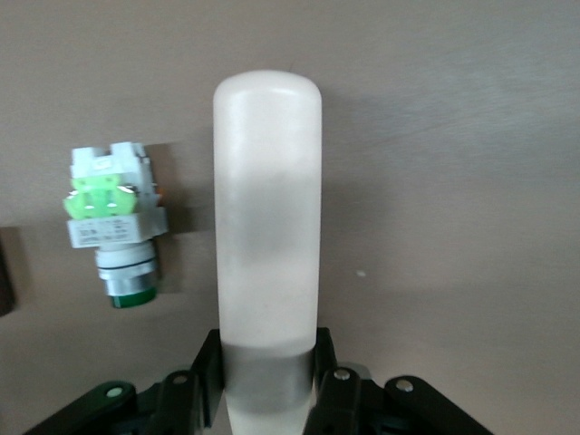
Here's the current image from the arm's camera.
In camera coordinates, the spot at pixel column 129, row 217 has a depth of 157 mm.
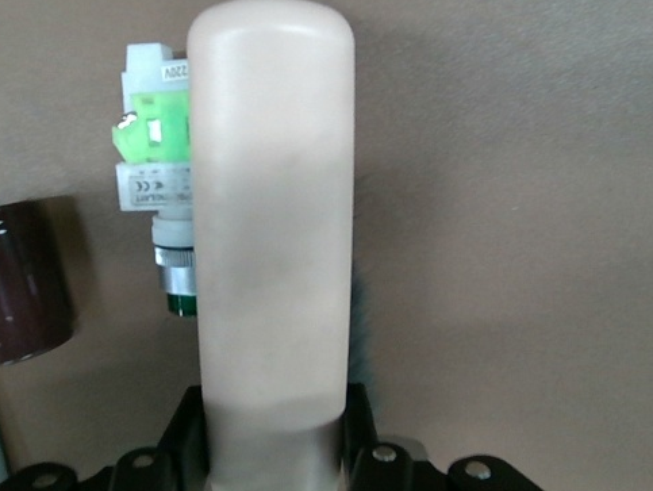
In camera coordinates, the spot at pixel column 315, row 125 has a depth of 119 mm.
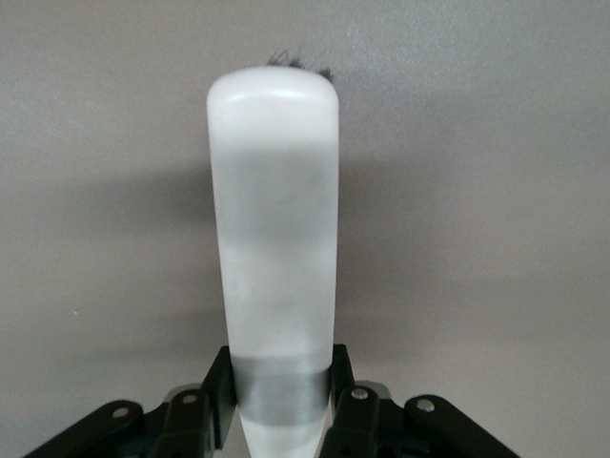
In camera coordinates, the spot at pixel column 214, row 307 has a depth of 201 mm.
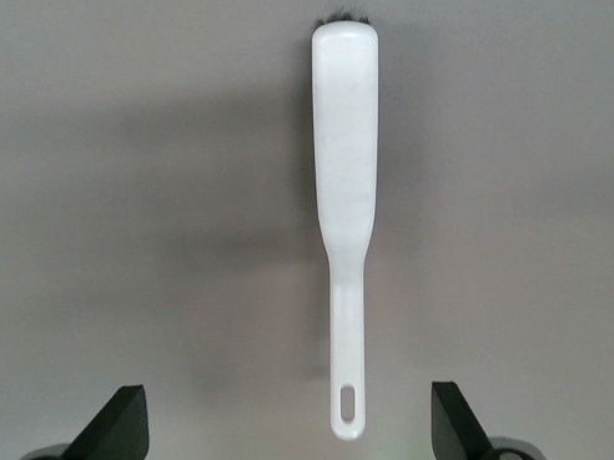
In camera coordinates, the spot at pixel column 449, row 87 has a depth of 319 mm.
